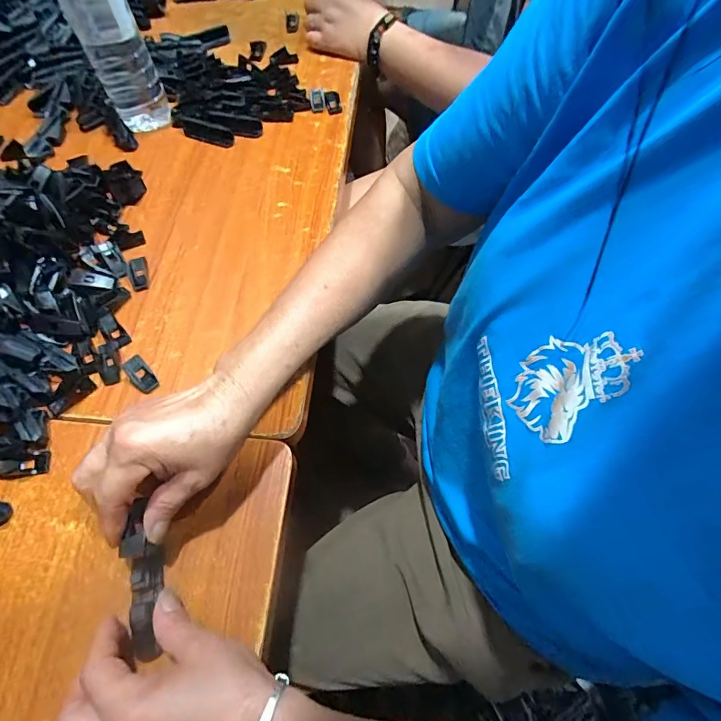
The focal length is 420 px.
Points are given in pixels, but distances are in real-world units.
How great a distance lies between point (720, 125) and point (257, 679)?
14.07 inches

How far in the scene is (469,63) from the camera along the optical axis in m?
0.567

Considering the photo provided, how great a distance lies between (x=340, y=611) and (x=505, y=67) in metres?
0.466

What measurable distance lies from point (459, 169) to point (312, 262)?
12.6 centimetres

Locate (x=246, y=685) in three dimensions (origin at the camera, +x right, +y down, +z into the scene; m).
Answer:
(-0.068, 0.193, 0.245)

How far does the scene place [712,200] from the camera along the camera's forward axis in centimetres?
17.2

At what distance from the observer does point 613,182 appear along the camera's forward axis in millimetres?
200

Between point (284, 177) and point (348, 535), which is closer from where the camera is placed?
point (348, 535)

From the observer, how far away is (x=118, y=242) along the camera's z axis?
0.463 meters

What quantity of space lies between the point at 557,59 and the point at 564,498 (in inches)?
8.94

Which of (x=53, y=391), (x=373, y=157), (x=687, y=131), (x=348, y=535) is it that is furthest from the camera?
(x=373, y=157)

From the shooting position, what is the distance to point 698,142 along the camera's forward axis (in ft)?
0.568

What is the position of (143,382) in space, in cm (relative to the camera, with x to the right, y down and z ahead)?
(-20.2, 2.1, 39.0)

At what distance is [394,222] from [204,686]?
33.3 centimetres

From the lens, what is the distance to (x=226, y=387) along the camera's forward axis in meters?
0.299

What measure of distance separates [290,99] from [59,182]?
30.3 cm

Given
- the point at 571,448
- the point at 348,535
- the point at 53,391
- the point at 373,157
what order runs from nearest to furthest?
the point at 571,448, the point at 53,391, the point at 348,535, the point at 373,157

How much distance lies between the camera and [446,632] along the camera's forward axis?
14.69 inches

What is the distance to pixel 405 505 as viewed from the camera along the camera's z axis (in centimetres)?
47.9

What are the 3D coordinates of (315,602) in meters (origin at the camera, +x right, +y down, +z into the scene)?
(-0.046, 0.247, 0.424)

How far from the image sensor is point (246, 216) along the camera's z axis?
0.488 meters

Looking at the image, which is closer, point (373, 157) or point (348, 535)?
point (348, 535)

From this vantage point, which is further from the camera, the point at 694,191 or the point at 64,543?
the point at 64,543
